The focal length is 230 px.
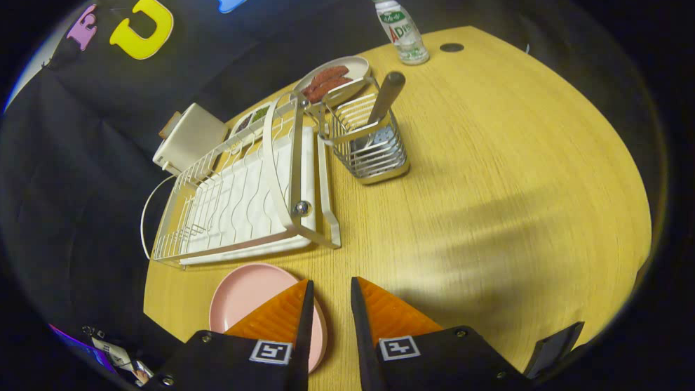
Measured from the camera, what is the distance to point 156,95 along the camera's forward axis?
21.88 inches

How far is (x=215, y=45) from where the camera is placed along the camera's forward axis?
445 millimetres

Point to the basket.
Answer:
[368,141]

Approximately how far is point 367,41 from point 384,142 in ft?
1.611

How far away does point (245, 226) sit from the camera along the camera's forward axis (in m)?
0.361

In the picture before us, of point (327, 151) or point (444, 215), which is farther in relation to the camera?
point (327, 151)

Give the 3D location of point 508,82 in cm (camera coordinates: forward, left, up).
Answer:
(26.2, -27.1, 20.9)

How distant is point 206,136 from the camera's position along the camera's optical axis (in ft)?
1.799

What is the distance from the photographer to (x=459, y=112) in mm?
277

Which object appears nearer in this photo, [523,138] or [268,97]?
[523,138]

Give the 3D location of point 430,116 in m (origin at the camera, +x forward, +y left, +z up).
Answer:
(0.298, -0.122, 0.129)

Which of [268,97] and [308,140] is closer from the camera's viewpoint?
[308,140]

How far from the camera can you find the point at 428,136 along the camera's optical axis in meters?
0.281

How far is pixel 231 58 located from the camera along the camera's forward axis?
1.654 ft

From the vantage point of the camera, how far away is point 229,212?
40.9 cm

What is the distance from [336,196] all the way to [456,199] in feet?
0.503

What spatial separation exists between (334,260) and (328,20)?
2.069 feet

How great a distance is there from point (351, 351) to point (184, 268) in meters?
0.431

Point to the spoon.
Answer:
(385, 100)
